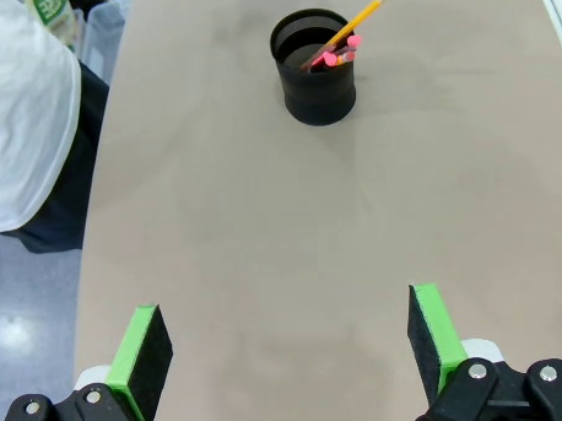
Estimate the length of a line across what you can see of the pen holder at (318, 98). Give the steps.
Actual size: about 12.5 cm
Edges: (305, 9), (321, 124)
Size in the image = sqrt((321 - 305)^2 + (124 - 9)^2) = 116 px
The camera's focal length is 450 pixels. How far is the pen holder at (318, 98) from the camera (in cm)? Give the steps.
Depth = focal length * actual size / size in the image = 450 * 12.5 / 116 = 48.5 cm
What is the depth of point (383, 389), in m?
0.384
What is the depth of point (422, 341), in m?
0.120
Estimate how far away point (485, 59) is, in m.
0.490
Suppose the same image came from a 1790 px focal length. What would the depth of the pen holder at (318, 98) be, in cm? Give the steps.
Depth = focal length * actual size / size in the image = 1790 * 12.5 / 116 = 192.9 cm
